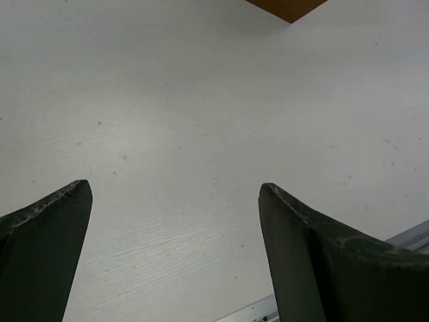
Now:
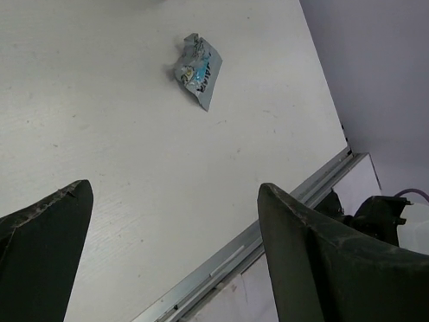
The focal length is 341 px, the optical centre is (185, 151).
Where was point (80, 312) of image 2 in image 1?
[179, 296]
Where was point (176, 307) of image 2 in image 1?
[265, 318]
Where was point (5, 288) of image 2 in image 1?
on the gripper
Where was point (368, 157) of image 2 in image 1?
out of view
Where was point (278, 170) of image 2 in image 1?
[393, 204]
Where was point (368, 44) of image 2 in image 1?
out of view
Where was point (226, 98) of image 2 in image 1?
[341, 123]
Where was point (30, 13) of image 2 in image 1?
[173, 35]
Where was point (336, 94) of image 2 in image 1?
out of view
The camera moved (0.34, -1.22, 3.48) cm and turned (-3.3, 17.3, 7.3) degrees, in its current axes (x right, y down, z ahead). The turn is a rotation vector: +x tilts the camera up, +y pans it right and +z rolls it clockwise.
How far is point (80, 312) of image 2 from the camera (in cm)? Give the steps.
Match in image 1: (179, 296)
Lens distortion: small
With the camera's turn undone = (179, 296) rotated by (3.3, -17.3, -7.3) degrees = (92, 285)
Shift in y = 285 − 312 = -27 px
Pixels from centre = 285 − 151 = 134 px
Depth = (focal length × move down − pixels from centre × move ahead) / shift = (341 × (-1.22) − 134 × 3.48) / (-27) = (-416.02 − 466.32) / (-27) = -882.34 / (-27) = 32.7 cm
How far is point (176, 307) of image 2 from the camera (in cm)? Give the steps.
Match in image 1: (265, 318)
Lens distortion: small
With the camera's turn undone = (265, 318) rotated by (3.3, -17.3, -7.3) degrees = (178, 285)
Shift in y = 285 − 307 = -22 px
Pixels from centre = 285 − 151 = 134 px
Depth = (focal length × move down − pixels from centre × move ahead) / shift = (341 × (-1.22) − 134 × 3.48) / (-22) = (-416.02 − 466.32) / (-22) = -882.34 / (-22) = 40.1 cm
